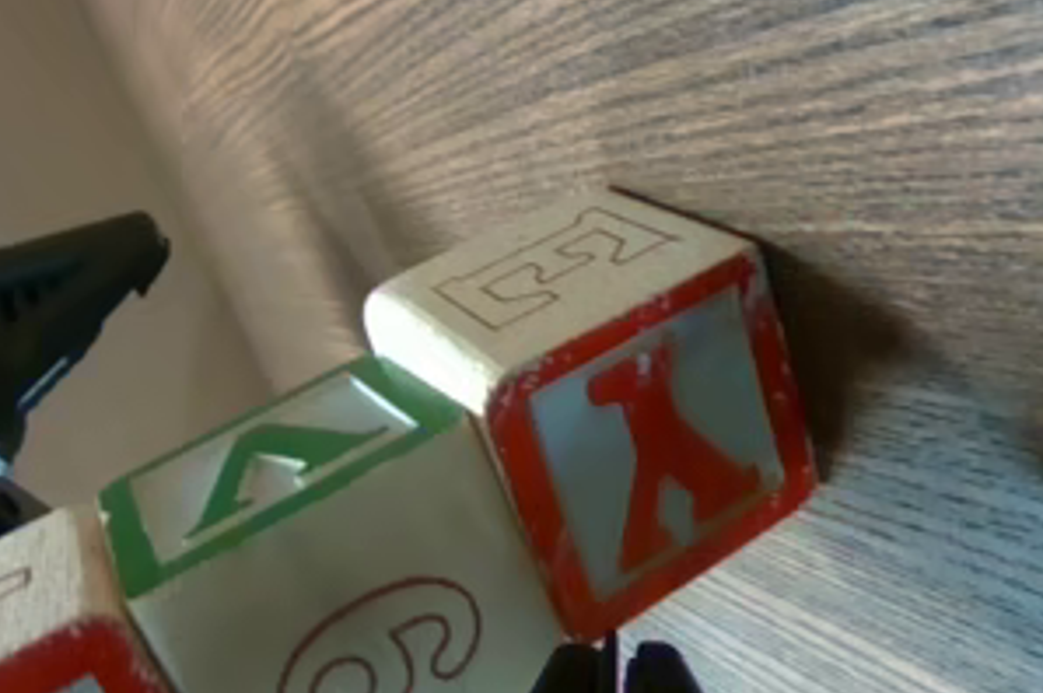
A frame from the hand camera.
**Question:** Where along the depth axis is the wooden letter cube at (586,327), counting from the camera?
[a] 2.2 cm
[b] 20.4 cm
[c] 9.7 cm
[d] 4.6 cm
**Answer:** c

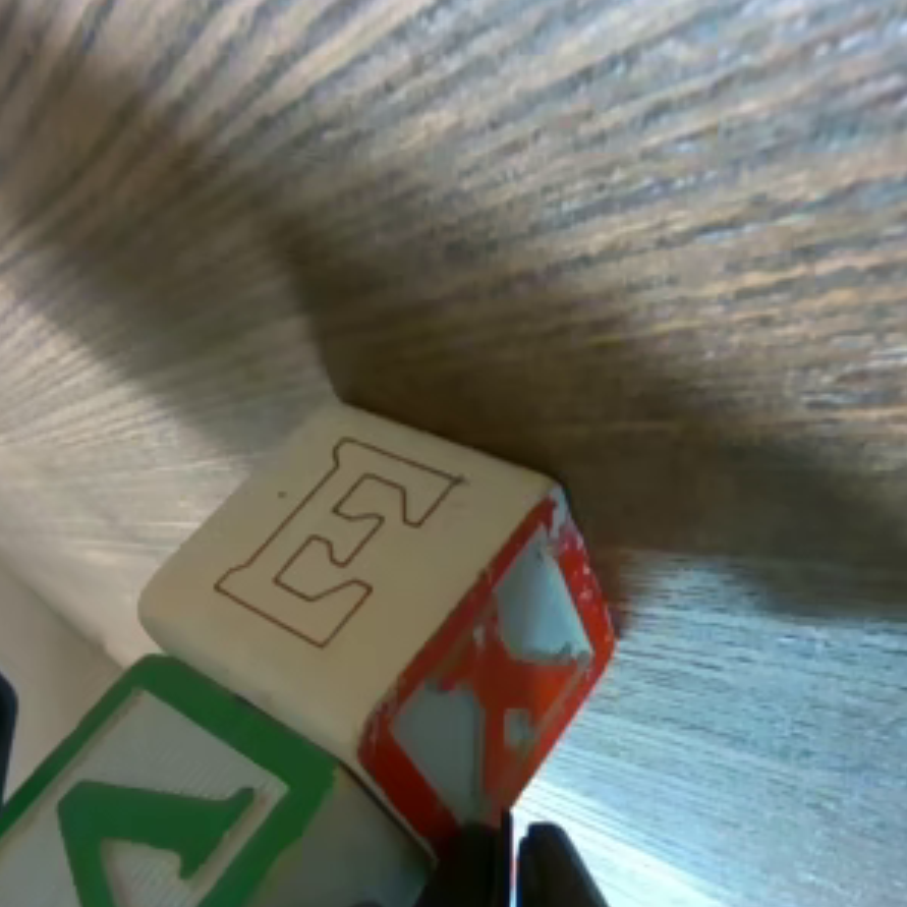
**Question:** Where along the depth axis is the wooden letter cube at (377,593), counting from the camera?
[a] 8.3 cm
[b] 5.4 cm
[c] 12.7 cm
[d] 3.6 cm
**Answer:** a

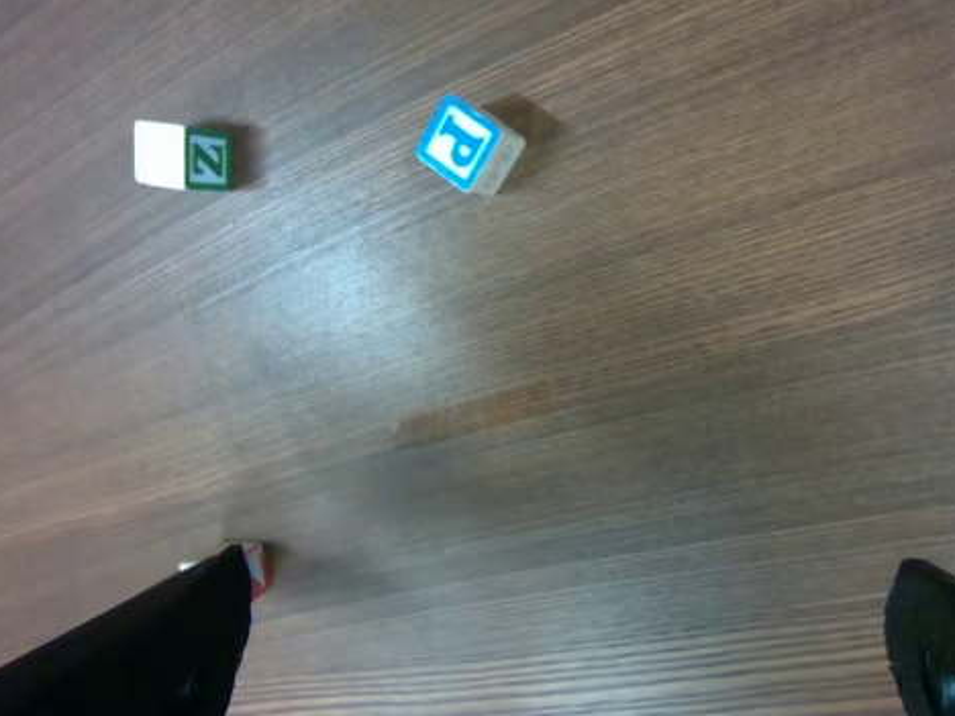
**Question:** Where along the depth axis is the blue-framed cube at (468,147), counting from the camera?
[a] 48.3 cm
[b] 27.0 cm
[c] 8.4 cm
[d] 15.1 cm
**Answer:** b

